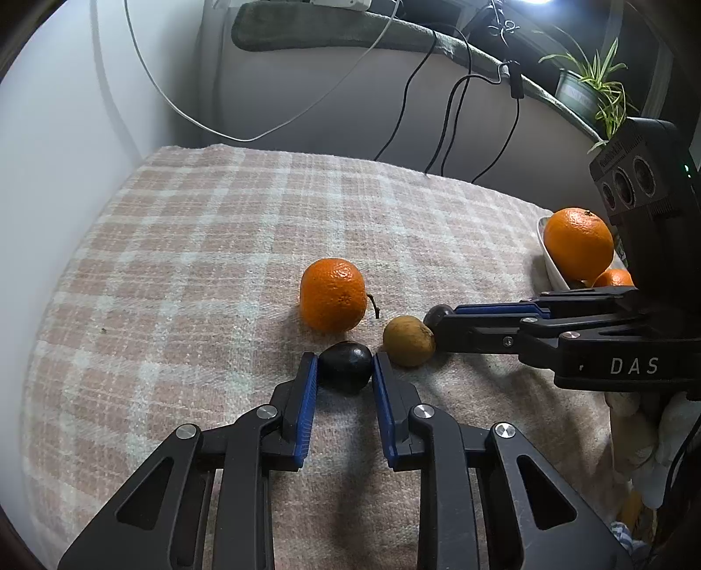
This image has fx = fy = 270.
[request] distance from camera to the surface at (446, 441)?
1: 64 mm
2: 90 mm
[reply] 1
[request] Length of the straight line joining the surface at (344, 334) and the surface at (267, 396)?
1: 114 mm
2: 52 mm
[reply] 2
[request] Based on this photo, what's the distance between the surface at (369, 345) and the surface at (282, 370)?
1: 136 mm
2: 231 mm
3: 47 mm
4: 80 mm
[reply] 3
